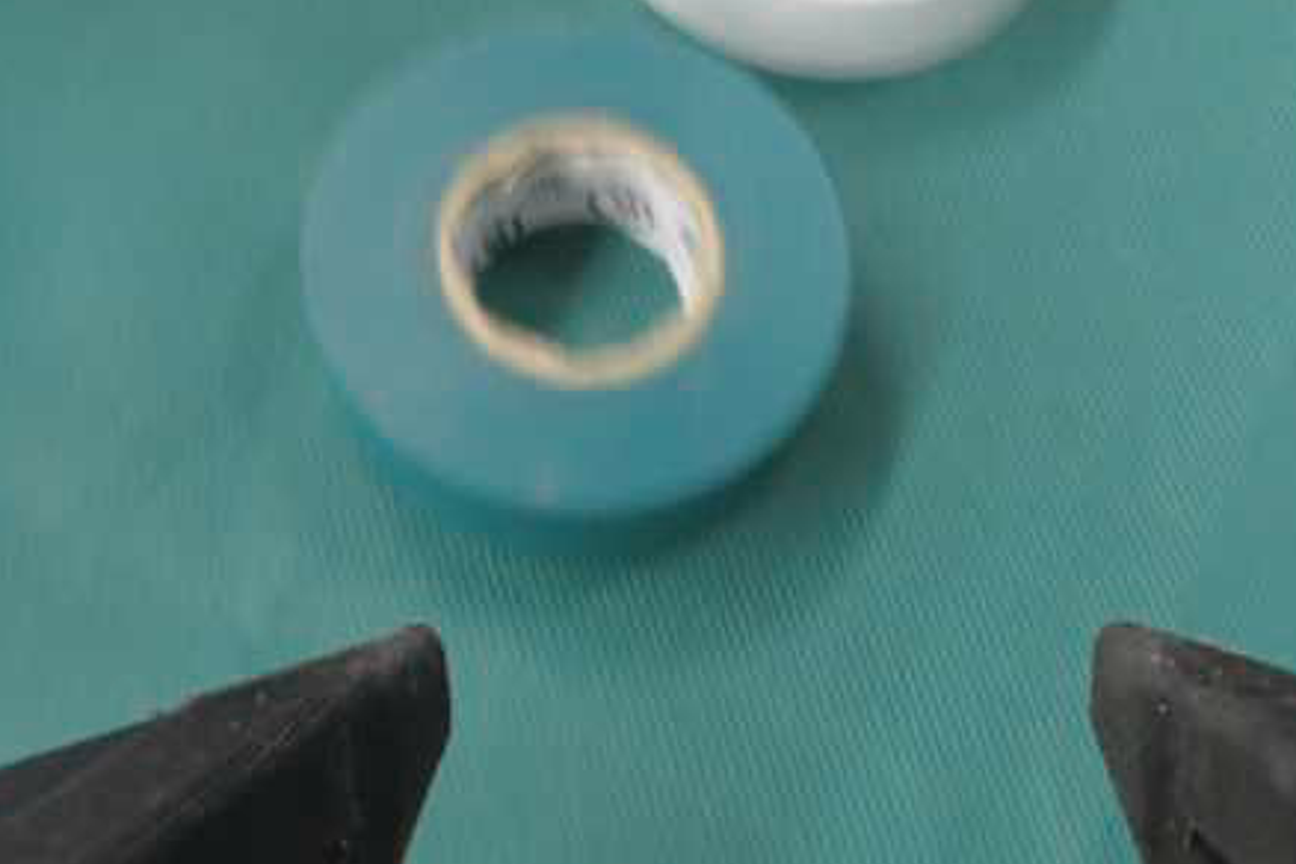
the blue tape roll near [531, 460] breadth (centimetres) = 7.1
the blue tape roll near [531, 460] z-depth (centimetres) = 24.4
